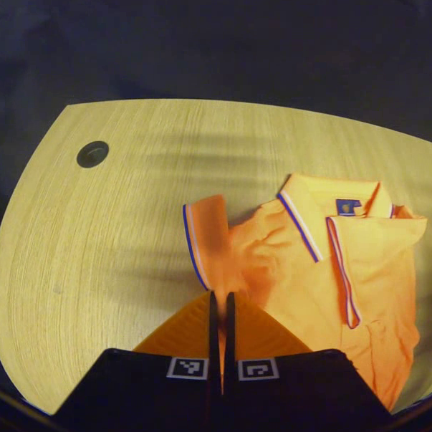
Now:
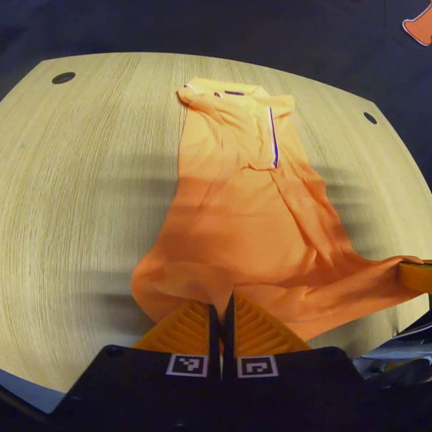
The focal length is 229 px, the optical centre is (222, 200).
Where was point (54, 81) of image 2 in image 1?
[79, 159]
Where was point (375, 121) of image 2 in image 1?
out of view
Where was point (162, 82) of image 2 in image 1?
[245, 176]
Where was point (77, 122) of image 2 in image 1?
[121, 264]
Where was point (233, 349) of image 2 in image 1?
on the gripper
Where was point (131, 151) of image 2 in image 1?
hidden
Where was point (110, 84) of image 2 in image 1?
[163, 177]
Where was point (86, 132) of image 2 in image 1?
[139, 287]
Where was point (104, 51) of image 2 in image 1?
[147, 99]
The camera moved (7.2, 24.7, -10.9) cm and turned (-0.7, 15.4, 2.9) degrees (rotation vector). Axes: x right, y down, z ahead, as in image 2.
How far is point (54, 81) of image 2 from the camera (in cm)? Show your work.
In image 1: (79, 159)
Lens distortion: too large to triangulate
Depth: about 36.3 cm
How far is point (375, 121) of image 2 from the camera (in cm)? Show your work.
In image 1: out of view, so can't triangulate
Depth: about 57.8 cm
